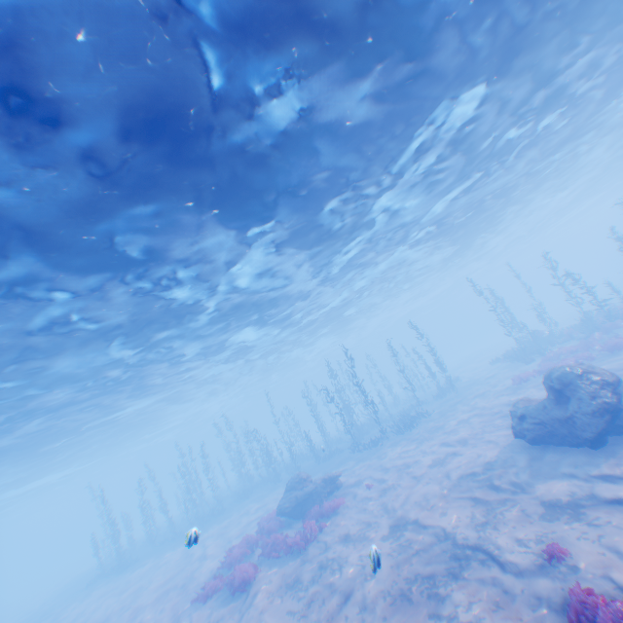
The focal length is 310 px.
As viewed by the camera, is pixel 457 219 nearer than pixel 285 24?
No

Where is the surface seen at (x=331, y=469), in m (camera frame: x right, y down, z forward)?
(1.55, 12.32, 24.27)

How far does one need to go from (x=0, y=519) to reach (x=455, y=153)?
3705 inches

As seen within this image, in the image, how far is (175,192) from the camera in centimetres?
965

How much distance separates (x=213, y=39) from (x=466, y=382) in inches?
1280

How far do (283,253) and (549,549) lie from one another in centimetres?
1451

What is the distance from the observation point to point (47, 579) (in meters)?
47.8

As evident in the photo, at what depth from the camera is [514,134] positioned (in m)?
16.9

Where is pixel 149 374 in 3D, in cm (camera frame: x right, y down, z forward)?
(-1257, 487, 2416)

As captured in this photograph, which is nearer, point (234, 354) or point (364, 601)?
point (364, 601)

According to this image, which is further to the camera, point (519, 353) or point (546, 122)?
point (519, 353)

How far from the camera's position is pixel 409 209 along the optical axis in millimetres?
19250

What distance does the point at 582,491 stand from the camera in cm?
825

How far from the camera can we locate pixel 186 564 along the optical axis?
773 inches

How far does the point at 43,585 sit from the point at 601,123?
263 feet

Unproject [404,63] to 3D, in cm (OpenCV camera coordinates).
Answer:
(279, -744, 935)

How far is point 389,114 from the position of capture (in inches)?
432

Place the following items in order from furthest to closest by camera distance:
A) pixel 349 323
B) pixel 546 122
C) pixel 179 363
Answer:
pixel 349 323
pixel 179 363
pixel 546 122

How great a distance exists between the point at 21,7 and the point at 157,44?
2.02m

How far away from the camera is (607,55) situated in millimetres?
14203

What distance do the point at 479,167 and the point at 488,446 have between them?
15.4 meters

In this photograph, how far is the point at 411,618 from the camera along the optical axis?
7.09 meters

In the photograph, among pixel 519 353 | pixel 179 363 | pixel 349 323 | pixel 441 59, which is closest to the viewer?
pixel 441 59
